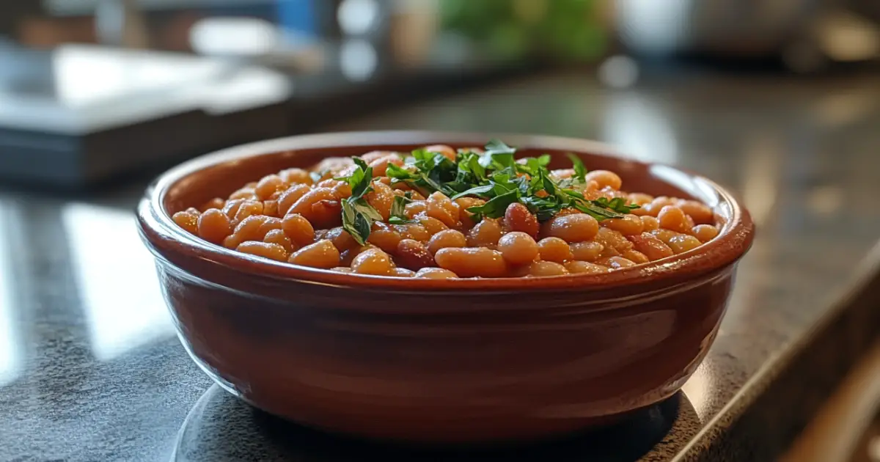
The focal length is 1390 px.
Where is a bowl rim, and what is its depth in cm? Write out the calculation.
Position in the image: (281, 271)
Edges: (141, 205), (752, 236)
Size in the image = √((752 − 141)² + (236 − 205)²) = 612 px
Physical size ≈ 13.6 cm
Distance from the camera = focal length × physical size / size in the image = 1390 × 13.6 / 612 = 30.9 cm
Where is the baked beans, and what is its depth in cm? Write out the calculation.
Position in the image: (449, 220)
Edges: (172, 215), (718, 229)
Size in the image = √((718 − 172)² + (229 − 215)²) = 546 px
Physical size ≈ 12.9 cm
Distance from the camera = focal length × physical size / size in the image = 1390 × 12.9 / 546 = 32.8 cm
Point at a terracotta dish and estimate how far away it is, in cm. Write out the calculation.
Position in the image: (437, 321)
Edges: (164, 295), (714, 330)
Size in the image = √((714 − 164)² + (330 − 295)²) = 551 px
Physical size ≈ 11.7 cm
Distance from the camera = focal length × physical size / size in the image = 1390 × 11.7 / 551 = 29.5 cm
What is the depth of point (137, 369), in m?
0.36
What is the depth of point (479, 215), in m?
0.33
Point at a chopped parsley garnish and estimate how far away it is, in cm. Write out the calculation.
Position in the image: (477, 182)
Edges: (342, 180), (638, 206)
Size in the image = √((638 − 342)² + (206 − 180)²) = 297 px
Physical size ≈ 7.4 cm
Distance from the camera = focal length × physical size / size in the image = 1390 × 7.4 / 297 = 34.6 cm
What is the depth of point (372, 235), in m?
0.32
